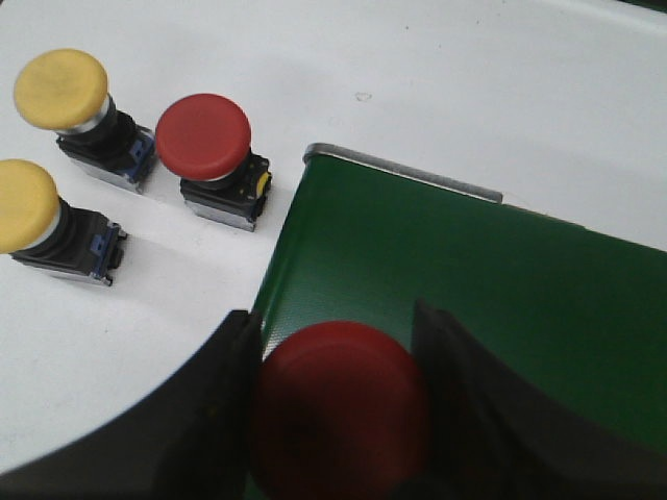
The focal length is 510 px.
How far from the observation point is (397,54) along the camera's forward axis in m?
0.306

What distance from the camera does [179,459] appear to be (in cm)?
6.6

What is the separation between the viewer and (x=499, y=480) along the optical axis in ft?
0.243

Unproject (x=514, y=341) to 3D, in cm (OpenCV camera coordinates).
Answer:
(6.4, 4.1, 18.4)

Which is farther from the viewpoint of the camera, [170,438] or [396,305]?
[396,305]

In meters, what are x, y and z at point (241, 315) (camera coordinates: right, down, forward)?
(-0.021, 0.020, 0.117)

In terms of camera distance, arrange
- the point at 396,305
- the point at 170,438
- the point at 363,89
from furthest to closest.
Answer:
1. the point at 363,89
2. the point at 396,305
3. the point at 170,438

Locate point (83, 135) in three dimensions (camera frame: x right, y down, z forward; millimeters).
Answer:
(-110, -40, 226)

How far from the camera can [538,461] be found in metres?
0.065

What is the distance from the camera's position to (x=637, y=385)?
0.586 ft

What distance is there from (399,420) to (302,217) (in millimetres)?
110

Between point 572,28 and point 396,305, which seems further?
point 572,28

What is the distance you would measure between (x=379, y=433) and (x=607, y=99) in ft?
0.884

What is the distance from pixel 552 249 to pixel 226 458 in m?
0.150

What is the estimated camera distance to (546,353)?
0.598 ft

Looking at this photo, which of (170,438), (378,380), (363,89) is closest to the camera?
(170,438)

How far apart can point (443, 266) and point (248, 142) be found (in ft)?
0.299

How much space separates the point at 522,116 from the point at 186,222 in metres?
0.196

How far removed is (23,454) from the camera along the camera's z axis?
0.766 ft

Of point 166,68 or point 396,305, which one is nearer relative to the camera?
point 396,305

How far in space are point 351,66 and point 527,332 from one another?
0.616 ft

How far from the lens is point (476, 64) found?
0.997 ft

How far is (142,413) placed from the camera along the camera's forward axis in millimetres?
76
